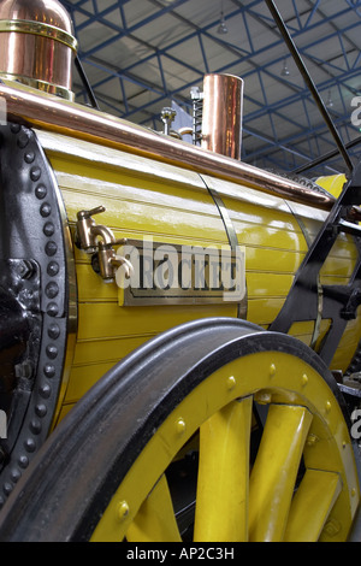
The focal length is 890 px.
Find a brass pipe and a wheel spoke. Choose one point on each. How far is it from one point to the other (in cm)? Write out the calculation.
Brass pipe: pixel (223, 115), depth ≈ 378.5 cm
Wheel spoke: pixel (224, 475), depth ≈ 215.5 cm
Offset across the image ≈ 117.8 cm
Depth offset = 378.5 − 215.5 = 163.0 cm
Total distance = √(offset across the image² + depth offset²) = √(117.8² + 163.0²) = 201.1 cm
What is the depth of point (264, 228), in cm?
307.6
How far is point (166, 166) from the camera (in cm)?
273.8
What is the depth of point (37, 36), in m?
2.934
